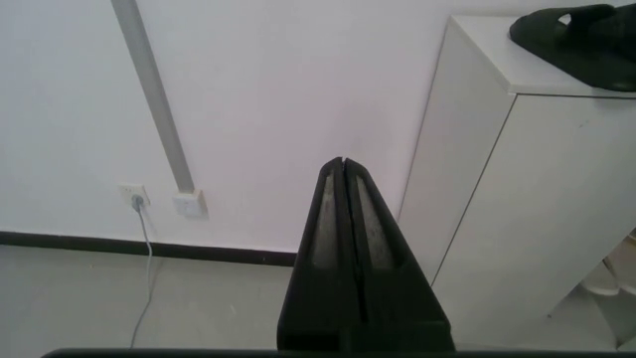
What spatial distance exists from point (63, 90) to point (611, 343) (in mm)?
1457

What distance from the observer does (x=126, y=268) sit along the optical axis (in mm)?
1079

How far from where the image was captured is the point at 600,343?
0.80m

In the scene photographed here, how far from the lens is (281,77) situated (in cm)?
68.2

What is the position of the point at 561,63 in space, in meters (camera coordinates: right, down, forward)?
(0.290, -0.140, 0.368)

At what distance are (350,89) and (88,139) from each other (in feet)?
2.21

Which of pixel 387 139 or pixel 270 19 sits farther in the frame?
pixel 387 139

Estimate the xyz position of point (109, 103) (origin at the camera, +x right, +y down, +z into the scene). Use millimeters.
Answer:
(-476, -186, 751)

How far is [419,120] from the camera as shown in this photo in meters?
0.71

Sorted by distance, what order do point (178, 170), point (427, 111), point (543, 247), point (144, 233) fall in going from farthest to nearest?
1. point (144, 233)
2. point (178, 170)
3. point (427, 111)
4. point (543, 247)

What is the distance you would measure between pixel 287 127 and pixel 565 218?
55.6cm

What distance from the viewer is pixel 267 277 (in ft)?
3.49

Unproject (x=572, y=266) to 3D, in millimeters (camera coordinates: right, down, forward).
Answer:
(460, 146, 559)

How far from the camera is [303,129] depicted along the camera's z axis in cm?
76.0

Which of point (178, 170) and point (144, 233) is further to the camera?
point (144, 233)

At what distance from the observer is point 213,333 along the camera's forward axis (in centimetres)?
94.6

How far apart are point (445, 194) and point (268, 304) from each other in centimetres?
68.2

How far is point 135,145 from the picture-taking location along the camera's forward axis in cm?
82.2

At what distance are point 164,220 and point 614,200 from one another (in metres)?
1.05

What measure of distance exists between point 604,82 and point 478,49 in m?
0.16

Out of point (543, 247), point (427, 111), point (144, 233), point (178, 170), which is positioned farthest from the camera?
point (144, 233)

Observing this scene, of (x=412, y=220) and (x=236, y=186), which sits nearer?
(x=412, y=220)

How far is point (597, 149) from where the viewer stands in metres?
0.39
